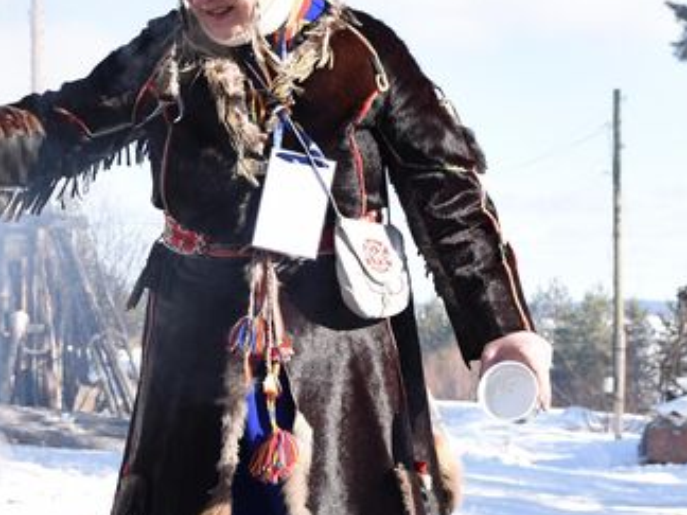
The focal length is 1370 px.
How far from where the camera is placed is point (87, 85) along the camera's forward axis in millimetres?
3100

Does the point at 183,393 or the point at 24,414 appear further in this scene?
the point at 24,414

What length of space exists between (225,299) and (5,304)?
18.2 m

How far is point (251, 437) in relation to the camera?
110 inches

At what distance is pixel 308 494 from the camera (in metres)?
2.78

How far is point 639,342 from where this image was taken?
109ft

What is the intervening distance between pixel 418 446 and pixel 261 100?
0.82 metres

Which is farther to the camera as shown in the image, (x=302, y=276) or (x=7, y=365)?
(x=7, y=365)

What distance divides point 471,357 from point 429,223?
1.01 ft

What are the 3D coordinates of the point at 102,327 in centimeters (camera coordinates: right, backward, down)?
(-373, -2095, 107)

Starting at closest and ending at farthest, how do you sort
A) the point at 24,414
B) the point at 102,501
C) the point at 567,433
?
the point at 102,501 → the point at 24,414 → the point at 567,433

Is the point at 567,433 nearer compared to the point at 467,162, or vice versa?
the point at 467,162

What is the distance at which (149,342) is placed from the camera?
9.79 feet

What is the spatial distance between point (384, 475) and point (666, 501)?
12882mm

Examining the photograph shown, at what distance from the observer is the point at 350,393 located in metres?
2.88

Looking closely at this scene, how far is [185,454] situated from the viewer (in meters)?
2.81

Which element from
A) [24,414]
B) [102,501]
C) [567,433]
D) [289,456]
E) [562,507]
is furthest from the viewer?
[567,433]

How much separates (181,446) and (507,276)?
79 cm

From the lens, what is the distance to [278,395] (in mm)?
2806

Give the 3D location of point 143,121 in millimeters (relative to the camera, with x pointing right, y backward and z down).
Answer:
(-450, -3074, -304)

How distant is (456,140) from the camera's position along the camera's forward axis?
306 centimetres

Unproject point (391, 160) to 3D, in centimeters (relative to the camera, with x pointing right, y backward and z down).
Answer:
(10, -309, -21)

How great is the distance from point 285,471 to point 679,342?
2267cm
